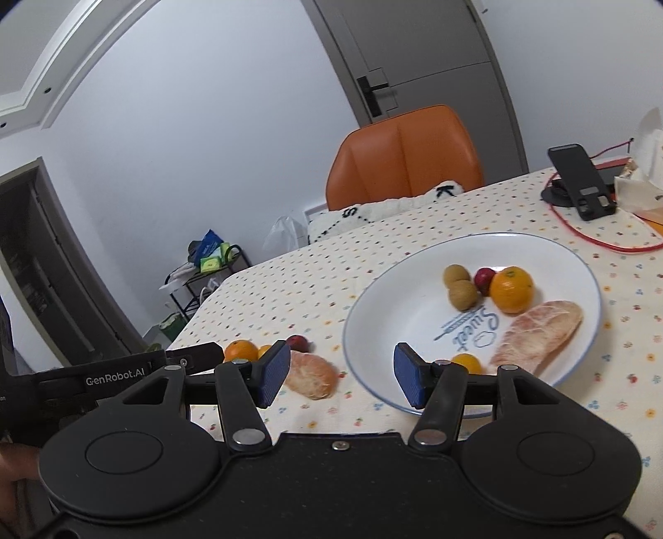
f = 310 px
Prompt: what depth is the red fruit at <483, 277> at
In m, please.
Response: 0.255 metres

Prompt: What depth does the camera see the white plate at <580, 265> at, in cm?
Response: 18.9 centimetres

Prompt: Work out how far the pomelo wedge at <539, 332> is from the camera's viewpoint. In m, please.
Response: 0.175 metres

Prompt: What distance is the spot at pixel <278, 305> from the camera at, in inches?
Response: 17.0 inches

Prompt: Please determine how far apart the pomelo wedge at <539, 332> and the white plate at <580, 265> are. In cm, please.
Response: 7.2 centimetres

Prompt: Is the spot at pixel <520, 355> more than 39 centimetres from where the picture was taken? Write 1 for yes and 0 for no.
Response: 0

